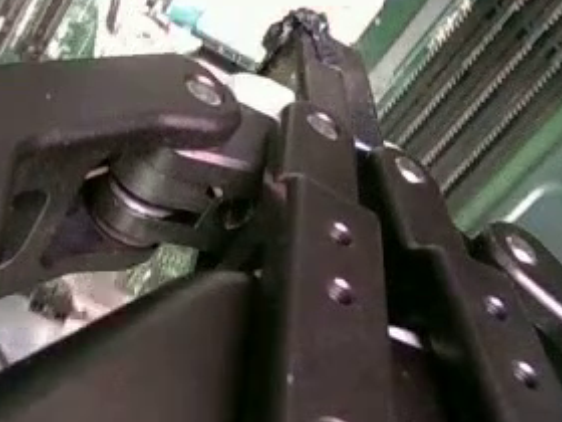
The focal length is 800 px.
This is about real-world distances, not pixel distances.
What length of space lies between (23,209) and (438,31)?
140 millimetres

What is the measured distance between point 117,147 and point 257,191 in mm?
24

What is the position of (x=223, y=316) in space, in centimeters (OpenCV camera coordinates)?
(-0.6, 1.1, 8.2)

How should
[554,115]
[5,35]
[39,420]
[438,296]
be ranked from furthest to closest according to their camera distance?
[554,115] > [5,35] > [438,296] > [39,420]

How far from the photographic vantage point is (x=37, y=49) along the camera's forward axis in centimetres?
20.7

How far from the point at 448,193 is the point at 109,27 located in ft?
0.356

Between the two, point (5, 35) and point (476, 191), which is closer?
point (5, 35)

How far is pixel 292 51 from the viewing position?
0.508 feet

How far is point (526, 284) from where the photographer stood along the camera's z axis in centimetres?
11.4

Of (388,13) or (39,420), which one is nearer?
(39,420)

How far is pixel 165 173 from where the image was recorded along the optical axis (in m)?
0.107

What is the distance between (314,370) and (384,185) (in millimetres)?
54

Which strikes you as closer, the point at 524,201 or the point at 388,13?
the point at 388,13

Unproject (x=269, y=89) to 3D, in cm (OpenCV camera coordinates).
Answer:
(-0.2, -2.1, 13.7)

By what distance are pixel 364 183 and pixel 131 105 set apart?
4.1 cm

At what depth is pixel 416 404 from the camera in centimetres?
8.6

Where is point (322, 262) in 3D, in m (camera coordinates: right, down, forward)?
(0.004, 0.005, 0.086)

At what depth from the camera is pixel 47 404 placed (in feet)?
0.208

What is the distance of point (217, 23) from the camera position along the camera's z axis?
198 millimetres

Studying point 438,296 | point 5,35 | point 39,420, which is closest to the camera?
point 39,420

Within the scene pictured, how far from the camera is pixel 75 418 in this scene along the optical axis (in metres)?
0.064

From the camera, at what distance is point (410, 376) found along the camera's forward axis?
0.089 m
